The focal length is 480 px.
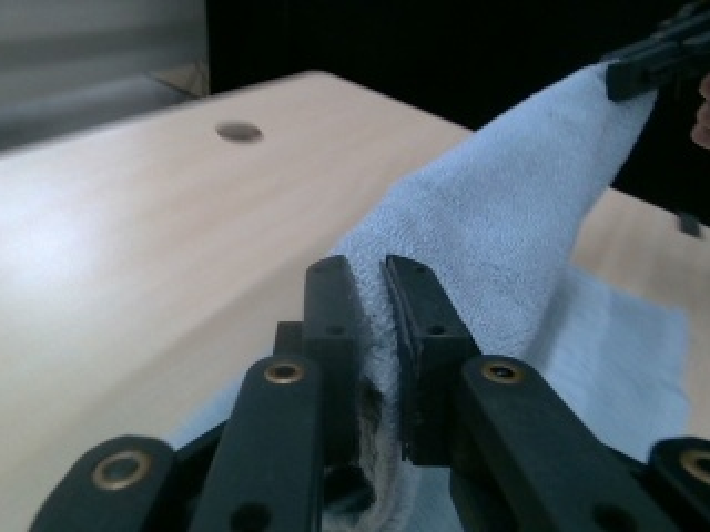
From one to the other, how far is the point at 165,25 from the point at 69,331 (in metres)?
1.71

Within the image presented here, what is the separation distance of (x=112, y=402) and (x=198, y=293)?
0.09 m

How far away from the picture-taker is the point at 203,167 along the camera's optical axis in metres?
0.44

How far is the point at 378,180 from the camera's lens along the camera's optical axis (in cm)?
48.6

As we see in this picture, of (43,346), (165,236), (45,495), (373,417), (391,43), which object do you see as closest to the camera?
(373,417)

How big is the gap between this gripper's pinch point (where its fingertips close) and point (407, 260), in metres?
0.02

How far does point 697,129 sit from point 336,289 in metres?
0.38

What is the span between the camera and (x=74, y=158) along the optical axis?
1.357 ft

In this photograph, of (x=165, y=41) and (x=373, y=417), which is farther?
(x=165, y=41)

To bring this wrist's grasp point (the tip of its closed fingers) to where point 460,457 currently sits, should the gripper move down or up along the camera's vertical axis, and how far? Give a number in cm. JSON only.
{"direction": "down", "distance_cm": 2.3}

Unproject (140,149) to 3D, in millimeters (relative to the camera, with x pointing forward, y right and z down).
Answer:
(446, -205, -112)

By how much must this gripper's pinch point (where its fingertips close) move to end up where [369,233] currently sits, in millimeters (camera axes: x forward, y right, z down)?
(33, 3, -17)

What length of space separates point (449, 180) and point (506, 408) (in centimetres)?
12.5

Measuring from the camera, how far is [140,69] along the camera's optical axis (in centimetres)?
164.2

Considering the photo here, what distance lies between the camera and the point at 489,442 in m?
0.06

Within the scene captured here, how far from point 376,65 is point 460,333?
1175 millimetres

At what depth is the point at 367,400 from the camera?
94 mm

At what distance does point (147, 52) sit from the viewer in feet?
5.37

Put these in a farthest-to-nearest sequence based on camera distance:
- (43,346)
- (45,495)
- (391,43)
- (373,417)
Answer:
(391,43), (43,346), (45,495), (373,417)

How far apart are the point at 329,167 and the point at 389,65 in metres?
0.75

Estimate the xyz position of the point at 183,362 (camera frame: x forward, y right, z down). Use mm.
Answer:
(274, -101, 56)

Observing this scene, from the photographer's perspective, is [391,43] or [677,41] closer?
[677,41]

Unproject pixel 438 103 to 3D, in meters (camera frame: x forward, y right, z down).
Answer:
(1.096, 0.184, -0.366)

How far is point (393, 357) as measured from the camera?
0.10 meters

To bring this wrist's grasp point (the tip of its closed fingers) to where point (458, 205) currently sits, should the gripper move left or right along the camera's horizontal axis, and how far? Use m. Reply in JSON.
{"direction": "right", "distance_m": 0.036}

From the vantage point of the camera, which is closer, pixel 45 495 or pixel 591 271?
pixel 45 495

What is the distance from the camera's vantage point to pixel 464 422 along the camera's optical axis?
72 millimetres
